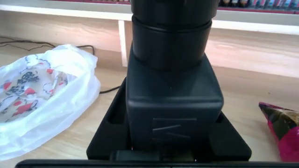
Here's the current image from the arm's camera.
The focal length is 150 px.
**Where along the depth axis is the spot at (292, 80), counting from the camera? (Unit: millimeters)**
About 427 millimeters from the camera.

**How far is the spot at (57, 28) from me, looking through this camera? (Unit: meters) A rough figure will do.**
Somewhere near 0.62 meters.

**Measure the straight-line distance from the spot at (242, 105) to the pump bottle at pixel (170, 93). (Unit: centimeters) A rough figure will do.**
My estimate is 36 centimeters.

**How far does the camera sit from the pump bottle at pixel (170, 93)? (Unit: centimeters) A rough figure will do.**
Roughly 6 centimeters from the viewpoint.

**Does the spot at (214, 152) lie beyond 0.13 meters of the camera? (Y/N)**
N.

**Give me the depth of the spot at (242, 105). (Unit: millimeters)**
Looks like 353 millimeters.

